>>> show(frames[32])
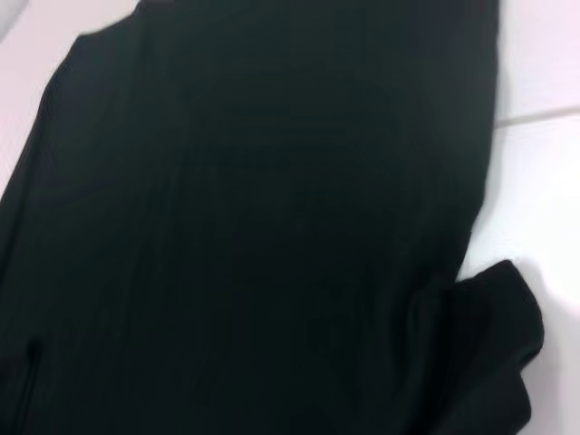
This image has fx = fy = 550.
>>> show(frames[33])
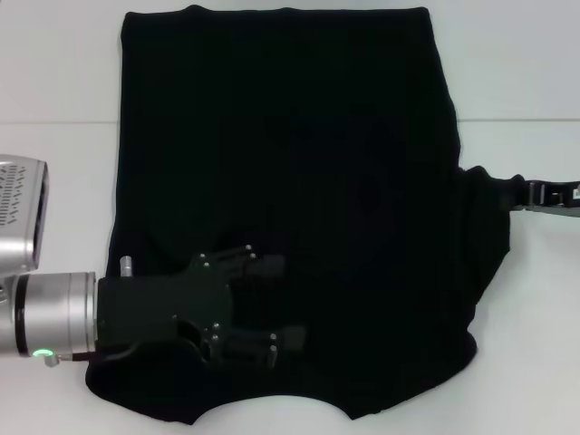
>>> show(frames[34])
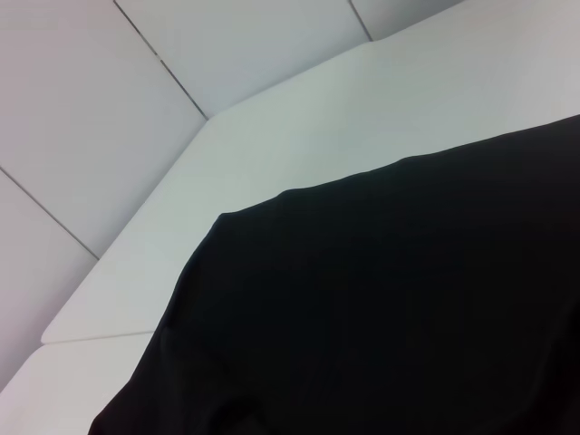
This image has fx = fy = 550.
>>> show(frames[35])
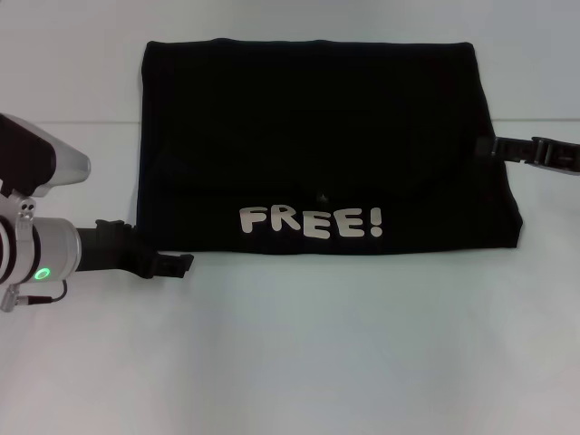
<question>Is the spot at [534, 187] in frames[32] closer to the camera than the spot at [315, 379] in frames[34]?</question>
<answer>Yes.</answer>
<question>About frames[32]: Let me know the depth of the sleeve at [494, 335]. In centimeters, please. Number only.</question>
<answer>25.9</answer>
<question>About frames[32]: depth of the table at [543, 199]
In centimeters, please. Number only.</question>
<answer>29.0</answer>
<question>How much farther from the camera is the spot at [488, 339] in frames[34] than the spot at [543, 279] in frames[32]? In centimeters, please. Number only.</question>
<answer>9.4</answer>
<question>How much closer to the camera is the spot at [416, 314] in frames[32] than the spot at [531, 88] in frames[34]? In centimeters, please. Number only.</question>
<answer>26.8</answer>
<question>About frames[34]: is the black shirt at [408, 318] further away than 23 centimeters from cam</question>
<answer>Yes.</answer>
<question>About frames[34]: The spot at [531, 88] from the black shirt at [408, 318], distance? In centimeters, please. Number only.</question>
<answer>28.9</answer>
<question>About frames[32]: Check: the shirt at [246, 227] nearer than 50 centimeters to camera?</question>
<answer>Yes.</answer>
